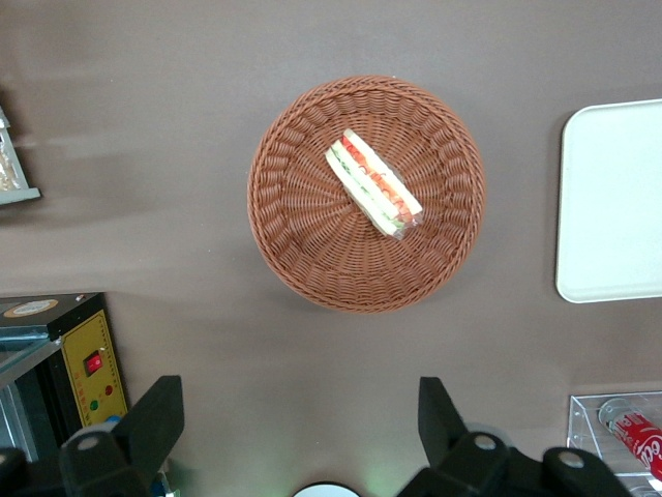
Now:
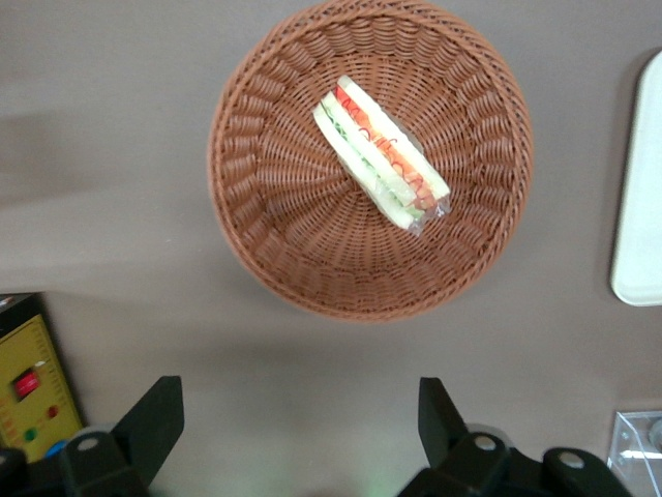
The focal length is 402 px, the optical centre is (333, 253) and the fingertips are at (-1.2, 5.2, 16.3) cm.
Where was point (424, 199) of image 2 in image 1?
[404, 214]
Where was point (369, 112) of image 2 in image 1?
[366, 154]
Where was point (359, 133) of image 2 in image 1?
[359, 169]
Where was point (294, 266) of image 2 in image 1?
[308, 270]
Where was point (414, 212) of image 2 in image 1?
[397, 224]
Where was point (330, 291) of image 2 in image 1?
[336, 289]
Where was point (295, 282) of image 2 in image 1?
[309, 282]
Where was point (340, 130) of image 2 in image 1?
[345, 167]
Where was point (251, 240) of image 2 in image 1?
[277, 249]
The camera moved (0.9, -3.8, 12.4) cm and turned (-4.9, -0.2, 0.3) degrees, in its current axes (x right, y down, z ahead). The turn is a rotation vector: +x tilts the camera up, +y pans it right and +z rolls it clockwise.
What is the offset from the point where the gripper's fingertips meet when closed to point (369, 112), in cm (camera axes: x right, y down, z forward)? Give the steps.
Same point in image 1: (366, 154)
Lens distortion: small
Without the rotation = (366, 154) rotated by (4.9, 0.2, -0.3) degrees = (368, 116)
Parallax in y = 116 - 112 = 4 px, too small to triangulate
Depth ≈ 32.3 cm
Right of the camera = (x - centre x) · depth / focal length = (369 - 333) · 32.3 / 402 = 2.9 cm
Down from the camera = (y - centre y) · depth / focal length = (112 - 253) · 32.3 / 402 = -11.3 cm
Offset = (right, down, depth) - fingertips = (2.9, -11.3, 32.3) - (-1.2, 5.2, 16.3) = (4.1, -16.5, 16.0) cm
Would the fingertips close on that exact spot? no
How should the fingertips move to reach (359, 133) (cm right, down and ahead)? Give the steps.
Same point in image 1: (359, 169)
Lens distortion: small
Without the rotation = (359, 169) rotated by (4.9, 0.2, -0.3) degrees = (360, 132)
Parallax in x = 360 - 359 = 1 px, too small to triangulate
Depth ≈ 32.8 cm
Right of the camera = (x - centre x) · depth / focal length = (359 - 333) · 32.8 / 402 = 2.1 cm
Down from the camera = (y - centre y) · depth / focal length = (133 - 253) · 32.8 / 402 = -9.8 cm
Offset = (right, down, depth) - fingertips = (2.1, -9.8, 32.8) - (-1.2, 5.2, 16.3) = (3.3, -15.0, 16.5) cm
Would the fingertips close on that exact spot? no
